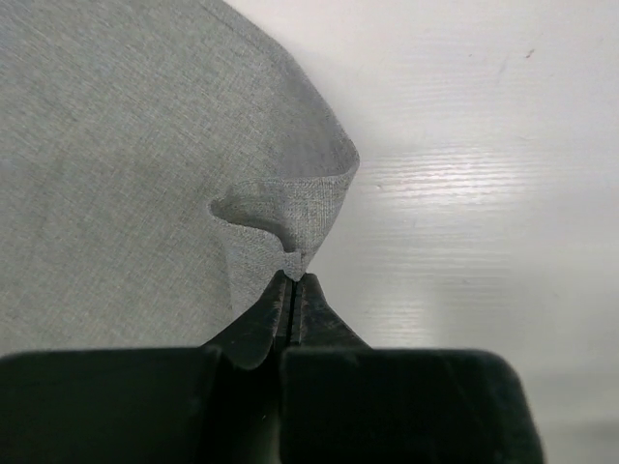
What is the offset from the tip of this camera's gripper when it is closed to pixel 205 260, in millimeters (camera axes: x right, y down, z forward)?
(-65, -1, 101)

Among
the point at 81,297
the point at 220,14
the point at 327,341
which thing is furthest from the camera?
the point at 81,297

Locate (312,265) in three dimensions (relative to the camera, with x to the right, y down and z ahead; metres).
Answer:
(0.000, 0.018, 0.251)

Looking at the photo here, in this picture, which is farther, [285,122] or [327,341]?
[285,122]

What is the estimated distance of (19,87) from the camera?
23.7 cm

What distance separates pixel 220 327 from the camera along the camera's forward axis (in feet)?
0.84

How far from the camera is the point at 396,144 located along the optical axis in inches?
9.52

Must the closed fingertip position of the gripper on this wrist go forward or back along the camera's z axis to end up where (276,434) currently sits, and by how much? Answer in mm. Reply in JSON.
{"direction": "back", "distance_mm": 81}

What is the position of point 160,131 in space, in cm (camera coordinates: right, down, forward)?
(-9.7, -6.8, 24.1)

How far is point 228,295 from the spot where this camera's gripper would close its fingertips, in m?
0.12

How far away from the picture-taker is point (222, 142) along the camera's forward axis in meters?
0.24

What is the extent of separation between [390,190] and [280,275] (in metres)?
0.13

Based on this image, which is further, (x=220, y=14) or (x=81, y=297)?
(x=81, y=297)

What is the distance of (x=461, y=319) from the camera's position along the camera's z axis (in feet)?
0.84

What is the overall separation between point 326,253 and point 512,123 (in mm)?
146

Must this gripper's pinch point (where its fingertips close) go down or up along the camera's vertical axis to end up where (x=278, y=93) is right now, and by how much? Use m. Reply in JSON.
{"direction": "up", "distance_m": 0.107}

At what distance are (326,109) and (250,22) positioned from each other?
71 millimetres

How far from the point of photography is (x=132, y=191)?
0.24m

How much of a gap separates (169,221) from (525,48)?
0.25 m

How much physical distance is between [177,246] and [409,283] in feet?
0.51

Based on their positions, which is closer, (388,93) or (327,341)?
(327,341)

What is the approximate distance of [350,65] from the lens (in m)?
0.24

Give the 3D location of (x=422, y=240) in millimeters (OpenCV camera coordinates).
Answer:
(72, 2, 249)

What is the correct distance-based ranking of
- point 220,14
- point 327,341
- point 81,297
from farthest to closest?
point 81,297
point 220,14
point 327,341

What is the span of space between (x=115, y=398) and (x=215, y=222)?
8.15 inches

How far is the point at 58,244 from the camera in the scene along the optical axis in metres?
0.25

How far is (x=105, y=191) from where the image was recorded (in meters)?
0.24
